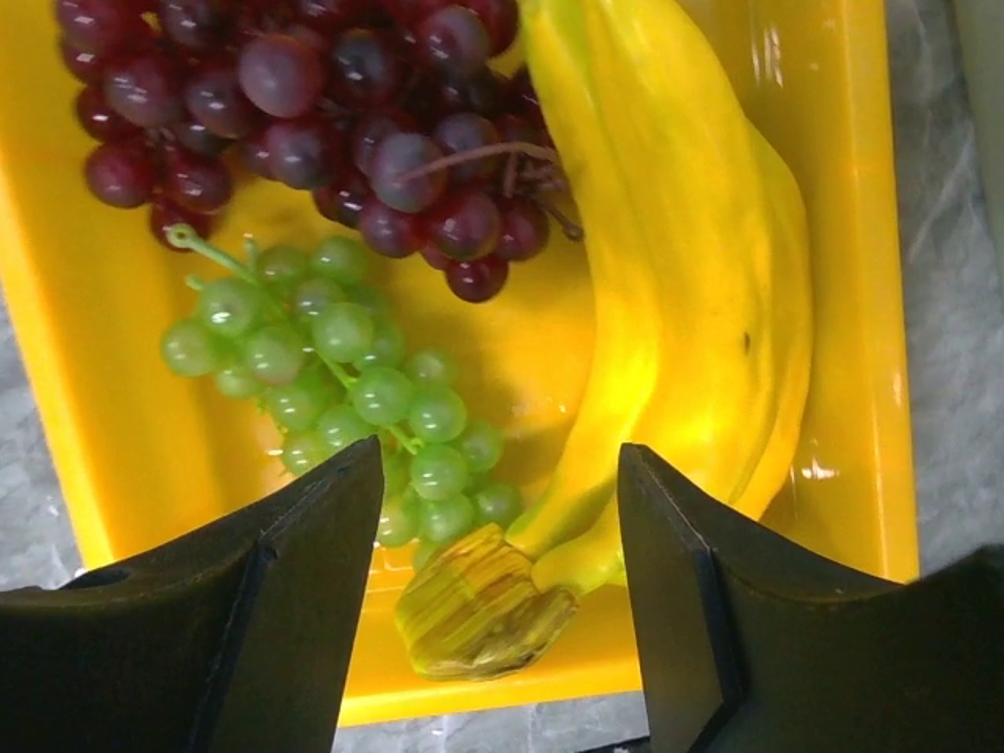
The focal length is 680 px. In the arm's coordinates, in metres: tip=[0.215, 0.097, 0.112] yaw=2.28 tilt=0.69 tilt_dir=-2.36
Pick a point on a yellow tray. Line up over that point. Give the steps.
Yellow tray: pixel (165, 463)
Spot straight below the gripper: (530, 373)
Error right in the picture ≈ -0.121 m
Error up in the picture ≈ -0.026 m
Picture right, in the arm's axes = (cos(yaw), sin(yaw)) = (cos(2.28), sin(2.28)) = (-0.651, 0.759)
Picture up, in the arm's axes = (-sin(yaw), cos(yaw)) = (-0.759, -0.651)
Move = error right × picture right + error up × picture up = -0.121 × (-0.651, 0.759) + (-0.026) × (-0.759, -0.651) = (0.099, -0.075) m
New position = tip + move = (0.215, 0.097) + (0.099, -0.075) = (0.314, 0.022) m
Distance to move = √(0.099² + (-0.075)²) = 0.124 m
Lined up before moving (within 0.02 m)? 0.124 ≥ 0.02, so no
